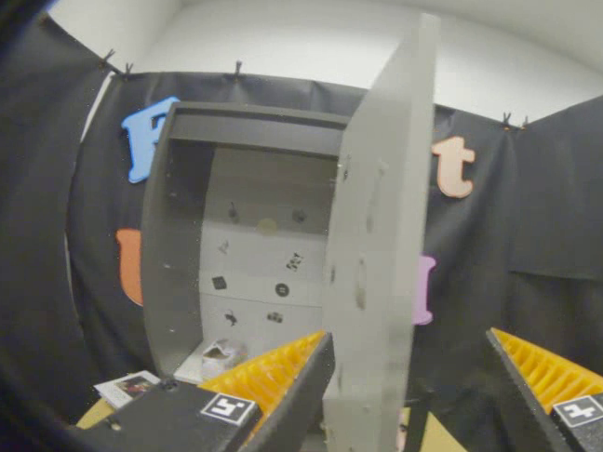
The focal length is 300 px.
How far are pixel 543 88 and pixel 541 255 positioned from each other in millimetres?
1169

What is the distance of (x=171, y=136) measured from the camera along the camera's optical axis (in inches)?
23.09

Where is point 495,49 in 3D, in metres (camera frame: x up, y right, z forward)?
(1.185, 0.980, 1.191)

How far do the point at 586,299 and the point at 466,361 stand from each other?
1.895 ft

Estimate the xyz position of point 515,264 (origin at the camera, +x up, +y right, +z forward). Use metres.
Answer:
(-0.191, 0.867, 1.021)

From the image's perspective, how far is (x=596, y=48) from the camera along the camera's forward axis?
917 millimetres

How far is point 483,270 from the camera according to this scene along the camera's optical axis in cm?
105.3

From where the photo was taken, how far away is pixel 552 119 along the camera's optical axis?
34.87 inches

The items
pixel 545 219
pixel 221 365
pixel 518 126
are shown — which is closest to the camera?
pixel 221 365

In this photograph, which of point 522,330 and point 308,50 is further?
point 308,50

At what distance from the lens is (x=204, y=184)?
33.33 inches

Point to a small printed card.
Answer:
(127, 388)

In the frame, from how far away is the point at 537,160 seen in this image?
966mm

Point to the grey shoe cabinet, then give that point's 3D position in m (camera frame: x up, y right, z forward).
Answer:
(173, 232), at (-0.018, -0.304, 0.671)

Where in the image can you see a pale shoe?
[221,355]

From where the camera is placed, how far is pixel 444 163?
1.11 meters

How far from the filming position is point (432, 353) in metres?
1.04

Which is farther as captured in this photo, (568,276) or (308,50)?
(308,50)

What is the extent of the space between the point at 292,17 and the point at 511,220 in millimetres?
1607

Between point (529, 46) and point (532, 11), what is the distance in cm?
31.2
